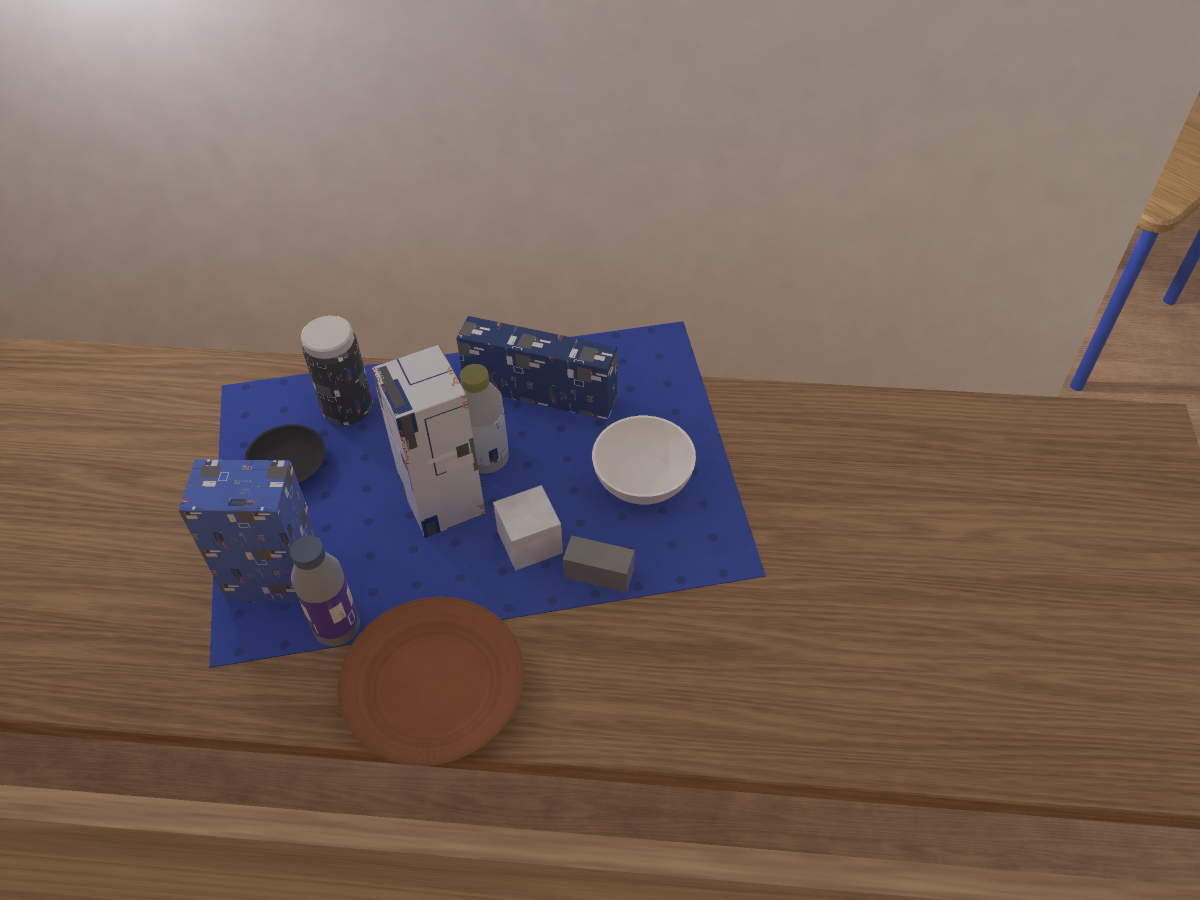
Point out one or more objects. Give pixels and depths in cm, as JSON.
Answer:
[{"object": "jar", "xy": [337, 370], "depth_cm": 123.6}, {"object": "box", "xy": [431, 439], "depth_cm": 109.9}]

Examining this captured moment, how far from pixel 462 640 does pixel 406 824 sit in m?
0.46

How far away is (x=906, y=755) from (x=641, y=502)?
0.37 meters

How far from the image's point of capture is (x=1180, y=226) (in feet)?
8.81

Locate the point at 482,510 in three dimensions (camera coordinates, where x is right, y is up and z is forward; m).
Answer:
(-0.129, -0.067, 1.222)

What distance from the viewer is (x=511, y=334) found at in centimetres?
128.1

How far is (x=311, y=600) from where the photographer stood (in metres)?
1.06

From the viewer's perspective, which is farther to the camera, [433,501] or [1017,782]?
[433,501]

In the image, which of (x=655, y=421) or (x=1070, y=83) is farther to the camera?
(x=1070, y=83)

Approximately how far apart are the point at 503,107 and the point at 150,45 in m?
0.46

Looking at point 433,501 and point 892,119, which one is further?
point 892,119

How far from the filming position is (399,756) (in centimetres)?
103.4

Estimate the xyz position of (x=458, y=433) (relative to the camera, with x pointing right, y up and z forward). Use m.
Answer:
(-0.142, 0.017, 1.111)

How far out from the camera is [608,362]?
4.105ft

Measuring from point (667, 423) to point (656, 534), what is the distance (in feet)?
0.43

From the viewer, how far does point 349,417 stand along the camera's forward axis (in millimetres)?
1299

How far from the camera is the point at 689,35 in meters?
1.36

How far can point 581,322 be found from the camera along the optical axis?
1.76 meters
